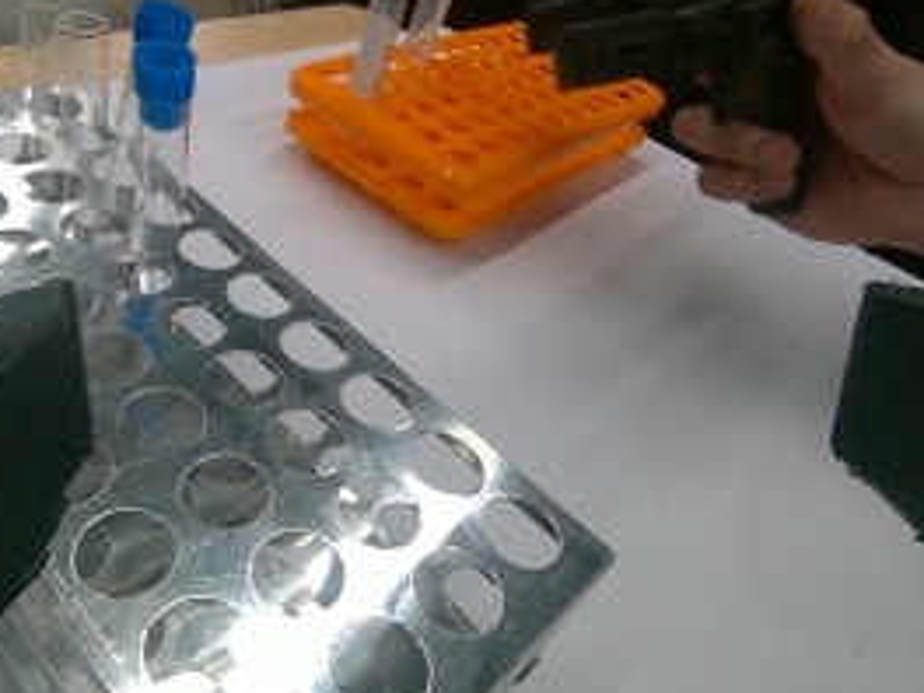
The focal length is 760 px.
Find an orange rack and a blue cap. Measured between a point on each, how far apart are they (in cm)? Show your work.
Orange rack: at (470, 134), depth ≈ 38.5 cm
Blue cap: at (162, 57), depth ≈ 19.6 cm
Offset across the image ≈ 10.4 cm
Depth offset = 38.5 − 19.6 = 18.9 cm
Distance = √(offset across the image² + depth offset²) = √(10.4² + 18.9²) = 21.6 cm
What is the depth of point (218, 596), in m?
0.141
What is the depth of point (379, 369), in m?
0.200
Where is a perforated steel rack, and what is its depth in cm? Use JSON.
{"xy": [316, 561], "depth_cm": 15.2}
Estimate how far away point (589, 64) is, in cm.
29.0
